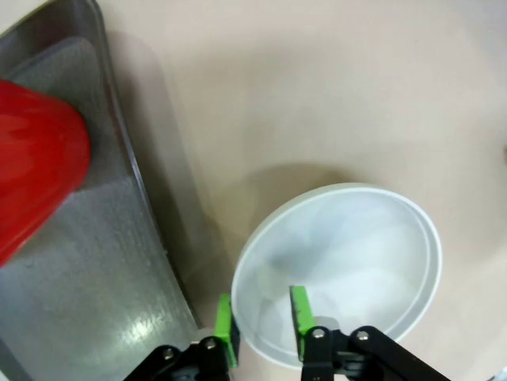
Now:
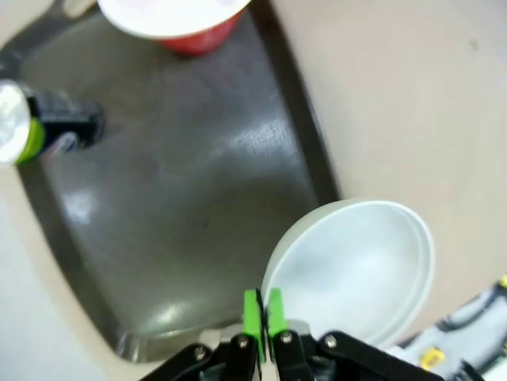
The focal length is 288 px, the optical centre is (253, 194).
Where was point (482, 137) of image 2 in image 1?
[474, 285]
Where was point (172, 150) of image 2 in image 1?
[51, 297]
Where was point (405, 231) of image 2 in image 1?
moved
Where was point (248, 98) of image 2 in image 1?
[118, 261]
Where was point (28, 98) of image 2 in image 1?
out of view
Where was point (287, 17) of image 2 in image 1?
[171, 135]
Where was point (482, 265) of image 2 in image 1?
out of view
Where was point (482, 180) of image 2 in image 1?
[455, 330]
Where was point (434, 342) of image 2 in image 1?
out of view
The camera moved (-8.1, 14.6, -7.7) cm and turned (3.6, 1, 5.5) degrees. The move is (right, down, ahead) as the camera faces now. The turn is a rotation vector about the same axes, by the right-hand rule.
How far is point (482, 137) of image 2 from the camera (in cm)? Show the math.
In image 1: (474, 285)
Lens distortion: too large to triangulate
Depth ≈ 27.1 cm
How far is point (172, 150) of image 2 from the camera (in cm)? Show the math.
In image 1: (51, 297)
Lens distortion: too large to triangulate
Depth ≈ 24.6 cm
